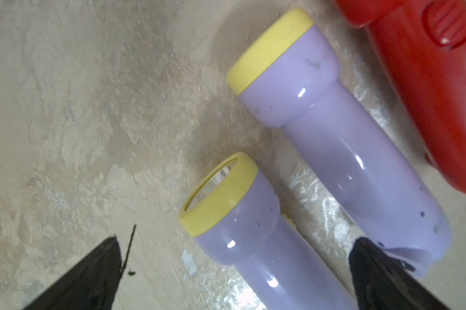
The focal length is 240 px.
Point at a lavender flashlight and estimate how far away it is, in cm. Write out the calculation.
Pixel: (281, 78)
Edge pixels: (258, 38), (437, 259)
Apparent size = √((437 - 258)² + (259 - 38)²) = 284 px
Physical size ≈ 12.1 cm
Depth = focal length · physical size / apparent size = 240 · 12.1 / 284 = 10.2 cm
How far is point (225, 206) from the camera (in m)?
0.10
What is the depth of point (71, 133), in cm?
15.6
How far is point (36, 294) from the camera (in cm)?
17.5
